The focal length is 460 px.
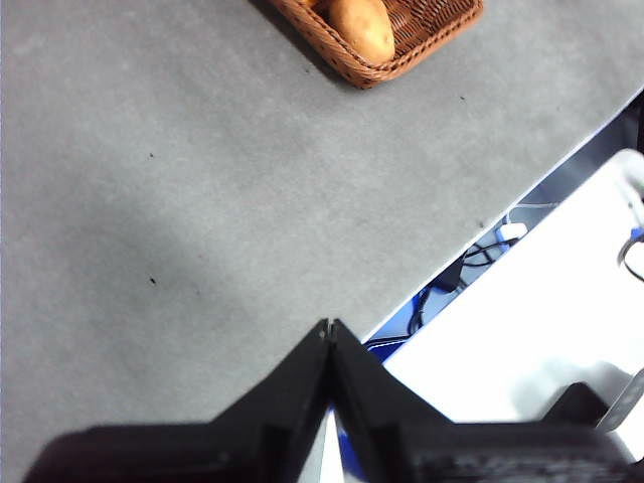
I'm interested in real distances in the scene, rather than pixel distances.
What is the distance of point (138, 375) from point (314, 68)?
34.8 cm

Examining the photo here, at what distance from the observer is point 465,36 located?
56.1 centimetres

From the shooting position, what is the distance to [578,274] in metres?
0.474

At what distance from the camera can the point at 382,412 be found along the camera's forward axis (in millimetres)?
82

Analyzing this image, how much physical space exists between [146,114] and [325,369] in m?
0.395

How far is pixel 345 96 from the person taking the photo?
49.0 cm

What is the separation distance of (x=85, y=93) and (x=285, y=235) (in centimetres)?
23.0

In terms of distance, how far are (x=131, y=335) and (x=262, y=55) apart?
0.310m

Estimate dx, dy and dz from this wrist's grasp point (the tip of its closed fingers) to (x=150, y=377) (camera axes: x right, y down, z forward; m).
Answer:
(-0.137, 0.077, 0.219)

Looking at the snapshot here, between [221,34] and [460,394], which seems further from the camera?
[221,34]

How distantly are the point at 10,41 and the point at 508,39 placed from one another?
55.0 cm

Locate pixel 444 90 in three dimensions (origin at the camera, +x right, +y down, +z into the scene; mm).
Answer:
(131, -173, 522)

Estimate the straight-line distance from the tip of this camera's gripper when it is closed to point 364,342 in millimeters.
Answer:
281

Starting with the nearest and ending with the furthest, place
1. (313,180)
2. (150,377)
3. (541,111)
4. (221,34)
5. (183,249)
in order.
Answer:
(150,377) < (183,249) < (313,180) < (221,34) < (541,111)

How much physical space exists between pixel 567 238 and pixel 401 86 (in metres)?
0.243

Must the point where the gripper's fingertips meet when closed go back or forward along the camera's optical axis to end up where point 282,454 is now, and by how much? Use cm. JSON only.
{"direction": "back", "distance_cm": 6.4}

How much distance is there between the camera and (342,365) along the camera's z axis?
0.101 metres

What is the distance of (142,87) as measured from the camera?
443 millimetres

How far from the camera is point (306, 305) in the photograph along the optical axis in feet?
1.306

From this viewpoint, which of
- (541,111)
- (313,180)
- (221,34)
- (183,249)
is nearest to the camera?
(183,249)

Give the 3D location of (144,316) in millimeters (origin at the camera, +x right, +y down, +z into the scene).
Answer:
(-148, 60, 367)

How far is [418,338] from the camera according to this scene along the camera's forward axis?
16.29 inches

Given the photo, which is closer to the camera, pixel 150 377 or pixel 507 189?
pixel 150 377

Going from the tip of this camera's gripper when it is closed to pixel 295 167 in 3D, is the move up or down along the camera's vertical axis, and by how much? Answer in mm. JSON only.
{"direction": "up", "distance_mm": 100}

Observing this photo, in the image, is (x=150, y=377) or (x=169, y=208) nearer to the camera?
(x=150, y=377)

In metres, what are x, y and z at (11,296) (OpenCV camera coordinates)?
(-0.244, 0.042, 0.352)

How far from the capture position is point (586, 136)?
54.1 cm
